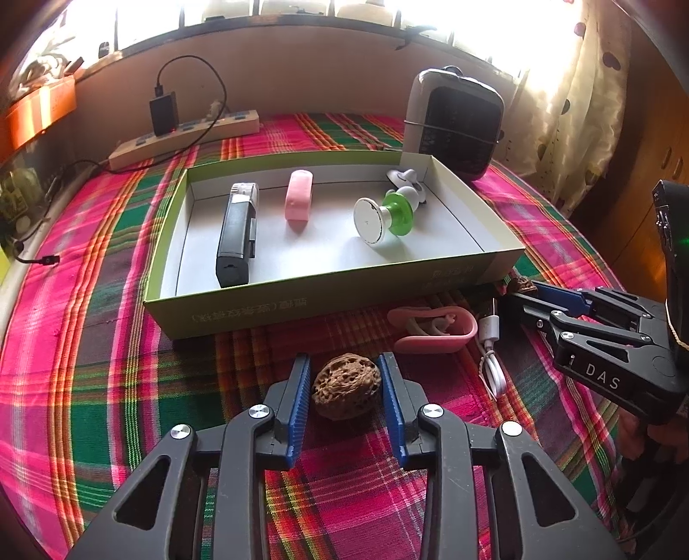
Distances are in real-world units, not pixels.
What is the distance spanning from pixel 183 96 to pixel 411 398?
1.797 ft

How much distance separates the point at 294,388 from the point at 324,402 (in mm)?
14

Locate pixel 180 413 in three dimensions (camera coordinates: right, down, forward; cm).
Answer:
(-8.0, 5.9, 10.2)

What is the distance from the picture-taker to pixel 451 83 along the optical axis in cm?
19.7

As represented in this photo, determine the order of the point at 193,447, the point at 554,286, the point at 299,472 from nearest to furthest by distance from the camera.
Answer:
the point at 193,447 < the point at 299,472 < the point at 554,286

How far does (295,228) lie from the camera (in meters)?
0.19

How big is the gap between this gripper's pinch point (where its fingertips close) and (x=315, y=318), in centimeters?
3.0

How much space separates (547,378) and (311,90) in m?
0.55

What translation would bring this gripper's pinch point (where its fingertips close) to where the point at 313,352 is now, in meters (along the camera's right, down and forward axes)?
(-0.016, -0.004, 0.004)

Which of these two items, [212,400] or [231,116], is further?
[231,116]

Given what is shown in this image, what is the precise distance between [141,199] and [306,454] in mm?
283

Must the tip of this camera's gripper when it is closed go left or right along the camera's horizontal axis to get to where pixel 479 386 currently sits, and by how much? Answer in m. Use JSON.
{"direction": "right", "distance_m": 0.077}

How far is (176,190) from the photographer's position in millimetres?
154

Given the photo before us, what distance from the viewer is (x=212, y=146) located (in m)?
0.30

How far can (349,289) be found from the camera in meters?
0.13

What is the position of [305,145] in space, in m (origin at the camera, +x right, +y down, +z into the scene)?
(-0.051, -0.192, 0.307)

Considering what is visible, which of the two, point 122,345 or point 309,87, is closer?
point 122,345

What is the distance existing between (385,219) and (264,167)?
117 millimetres

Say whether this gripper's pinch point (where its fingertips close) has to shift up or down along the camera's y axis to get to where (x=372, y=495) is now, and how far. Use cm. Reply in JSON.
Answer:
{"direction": "down", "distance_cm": 5.4}

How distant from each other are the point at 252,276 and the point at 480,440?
0.481 feet

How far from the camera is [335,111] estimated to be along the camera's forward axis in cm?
44.7

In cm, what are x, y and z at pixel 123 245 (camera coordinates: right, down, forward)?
(-18.6, -4.0, 16.5)

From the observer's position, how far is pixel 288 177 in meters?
0.22

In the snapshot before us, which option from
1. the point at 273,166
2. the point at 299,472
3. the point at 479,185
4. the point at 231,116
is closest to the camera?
the point at 299,472

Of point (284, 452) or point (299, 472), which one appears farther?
point (299, 472)

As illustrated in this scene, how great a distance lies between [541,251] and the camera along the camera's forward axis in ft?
0.74

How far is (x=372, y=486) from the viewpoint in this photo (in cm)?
9.4
